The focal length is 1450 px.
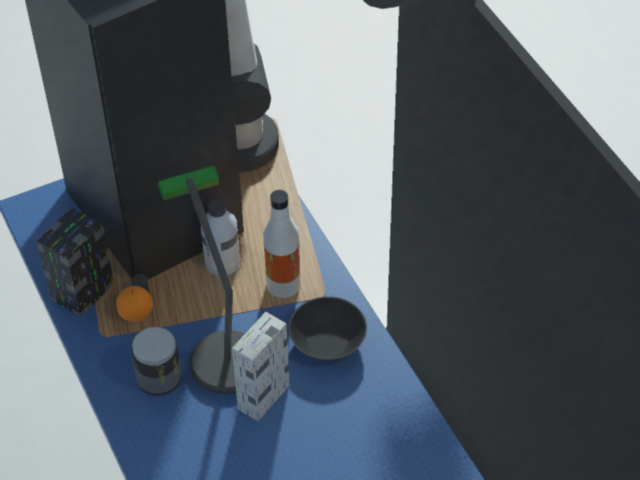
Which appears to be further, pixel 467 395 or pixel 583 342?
pixel 467 395

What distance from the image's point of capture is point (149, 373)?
2.34m

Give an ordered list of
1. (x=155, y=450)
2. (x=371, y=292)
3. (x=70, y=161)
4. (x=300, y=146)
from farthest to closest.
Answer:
1. (x=300, y=146)
2. (x=371, y=292)
3. (x=70, y=161)
4. (x=155, y=450)

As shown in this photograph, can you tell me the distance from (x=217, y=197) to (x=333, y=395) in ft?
1.32

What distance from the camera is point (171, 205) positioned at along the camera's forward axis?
96.39 inches

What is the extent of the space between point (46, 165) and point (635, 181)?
85.85 inches

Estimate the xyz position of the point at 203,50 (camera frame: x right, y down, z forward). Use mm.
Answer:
(-180, -293, 2244)

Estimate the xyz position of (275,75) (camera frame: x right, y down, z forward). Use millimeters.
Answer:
(-130, -481, 4239)

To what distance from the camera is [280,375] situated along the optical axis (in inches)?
92.39

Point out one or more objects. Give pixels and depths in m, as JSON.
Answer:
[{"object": "bottle", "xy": [223, 237], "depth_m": 2.472}]

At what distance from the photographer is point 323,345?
2.45 m

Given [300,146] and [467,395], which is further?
[300,146]

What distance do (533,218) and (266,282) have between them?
0.49 metres

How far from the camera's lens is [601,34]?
14.226 feet

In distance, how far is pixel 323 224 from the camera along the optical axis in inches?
152.29

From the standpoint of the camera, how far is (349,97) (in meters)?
4.18

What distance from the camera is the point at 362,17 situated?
14.428 ft

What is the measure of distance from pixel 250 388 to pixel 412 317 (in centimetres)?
115.2
